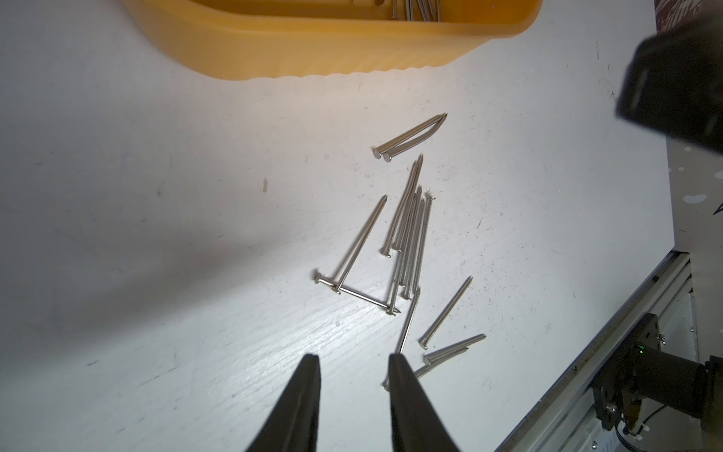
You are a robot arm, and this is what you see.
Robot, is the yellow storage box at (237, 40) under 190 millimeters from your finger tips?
Yes
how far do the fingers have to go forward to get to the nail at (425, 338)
80 millimeters
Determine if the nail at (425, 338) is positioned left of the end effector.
No
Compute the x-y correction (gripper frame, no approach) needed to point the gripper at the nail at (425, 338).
Right 54 millimeters, then down 82 millimeters
